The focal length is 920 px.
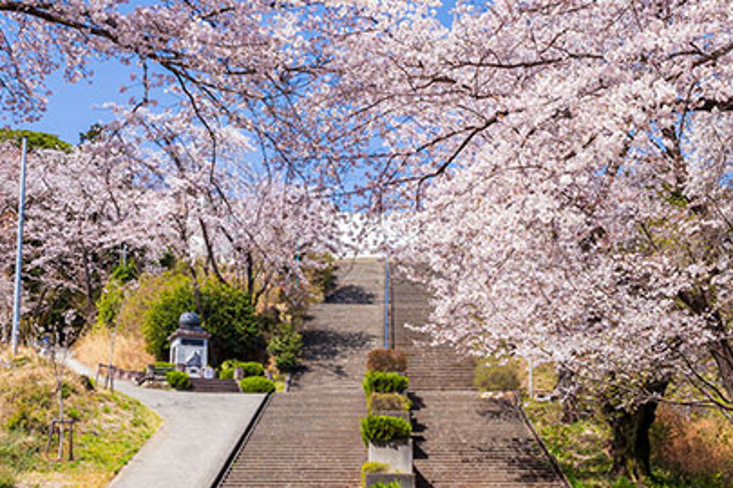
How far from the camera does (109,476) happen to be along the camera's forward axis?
59.9 ft

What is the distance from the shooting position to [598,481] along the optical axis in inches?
690

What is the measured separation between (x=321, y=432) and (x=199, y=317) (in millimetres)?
12589

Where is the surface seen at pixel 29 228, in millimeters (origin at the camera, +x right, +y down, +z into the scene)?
(-13587, -604, 37576)

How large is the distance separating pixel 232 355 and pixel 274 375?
92.4 inches

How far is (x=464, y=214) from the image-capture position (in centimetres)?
945

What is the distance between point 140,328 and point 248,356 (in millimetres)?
4238

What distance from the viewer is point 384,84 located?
9.03 meters

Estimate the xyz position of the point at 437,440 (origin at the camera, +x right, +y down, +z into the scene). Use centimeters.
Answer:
(153, 425, 1972)

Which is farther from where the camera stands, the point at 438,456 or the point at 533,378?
the point at 533,378

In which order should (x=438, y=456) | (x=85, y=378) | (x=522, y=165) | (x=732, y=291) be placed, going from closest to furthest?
(x=522, y=165) < (x=732, y=291) < (x=438, y=456) < (x=85, y=378)

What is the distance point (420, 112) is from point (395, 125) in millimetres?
317

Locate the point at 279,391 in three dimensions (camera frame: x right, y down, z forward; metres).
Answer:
(-2.66, 4.54, 28.23)

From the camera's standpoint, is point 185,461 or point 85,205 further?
point 85,205

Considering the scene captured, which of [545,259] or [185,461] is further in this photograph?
[185,461]

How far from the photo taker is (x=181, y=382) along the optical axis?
27.8m

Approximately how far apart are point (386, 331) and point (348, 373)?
15.2 feet

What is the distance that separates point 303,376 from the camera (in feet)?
103

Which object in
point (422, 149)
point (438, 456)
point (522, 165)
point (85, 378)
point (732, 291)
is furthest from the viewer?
point (85, 378)

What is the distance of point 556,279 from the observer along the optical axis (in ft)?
45.8

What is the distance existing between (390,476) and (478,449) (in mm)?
4724

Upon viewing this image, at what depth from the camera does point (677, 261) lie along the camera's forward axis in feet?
41.0

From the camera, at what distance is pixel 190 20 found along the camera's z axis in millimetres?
7687
